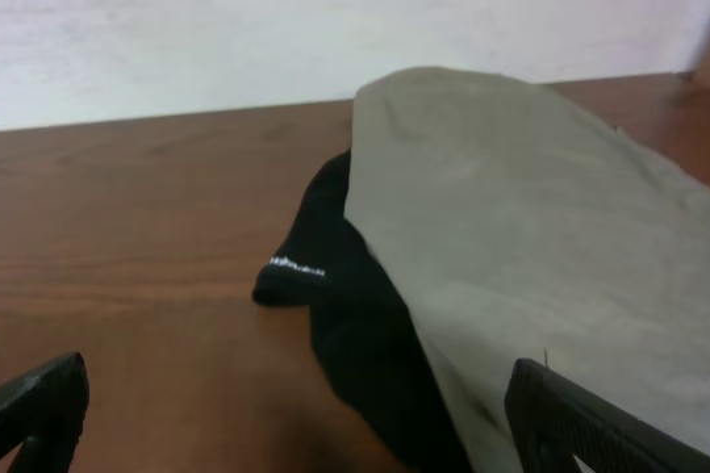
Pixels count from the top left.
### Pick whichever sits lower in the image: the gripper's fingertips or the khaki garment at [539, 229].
The gripper's fingertips.

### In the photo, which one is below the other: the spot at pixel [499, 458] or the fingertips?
The spot at pixel [499, 458].

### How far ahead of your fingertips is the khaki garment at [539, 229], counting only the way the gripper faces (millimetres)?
171 mm.

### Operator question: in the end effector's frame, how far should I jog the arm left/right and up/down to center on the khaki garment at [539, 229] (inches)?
Right: 5.9 in / down: 1.4 in.

